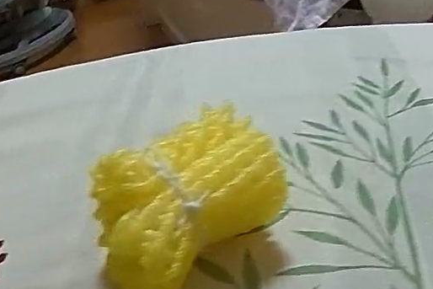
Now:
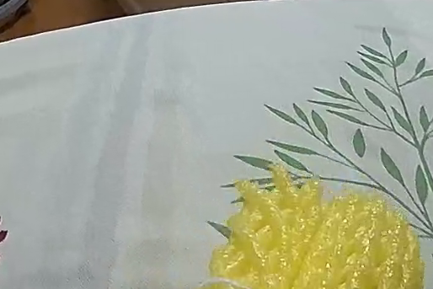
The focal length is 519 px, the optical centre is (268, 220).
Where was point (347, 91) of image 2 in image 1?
[334, 123]
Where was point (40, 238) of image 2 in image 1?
[34, 261]
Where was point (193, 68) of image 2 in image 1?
[192, 103]
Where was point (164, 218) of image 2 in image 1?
hidden
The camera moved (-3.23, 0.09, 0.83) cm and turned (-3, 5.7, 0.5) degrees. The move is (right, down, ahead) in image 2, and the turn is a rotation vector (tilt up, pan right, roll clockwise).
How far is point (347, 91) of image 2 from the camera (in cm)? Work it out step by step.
Same point in image 1: (334, 123)
Lens distortion: small
Without the rotation = (334, 123) rotated by (3, -5.7, -0.5) degrees = (281, 95)
Disparity in x = 281 − 347 = -66 px
Pixels from centre = 281 − 268 = 13 px
Depth = (focal length × move right − pixels from centre × move ahead) / disparity = (519 × (-3.23) − 13 × 0.83) / (-66) = (-1676.37 − 10.79) / (-66) = -1687.16 / (-66) = 25.6 cm
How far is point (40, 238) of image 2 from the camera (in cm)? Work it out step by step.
Same point in image 1: (34, 261)
Lens distortion: too large to triangulate
Depth ≈ 19.0 cm
